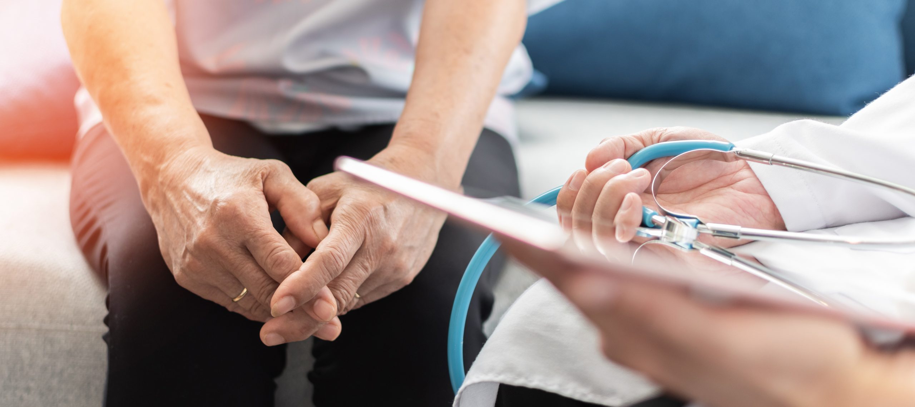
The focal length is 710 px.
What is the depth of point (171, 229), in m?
0.58
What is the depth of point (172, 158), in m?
0.59
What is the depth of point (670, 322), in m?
0.27
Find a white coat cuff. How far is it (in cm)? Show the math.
Location: (789, 179)
Opposite edges: (775, 128), (806, 230)
Span in the image = √((806 − 775)² + (230 − 128)²) = 107 px
Physical span ≈ 7.5 cm
Distance = focal length × physical span / span in the image = 710 × 7.5 / 107 = 49.8 cm
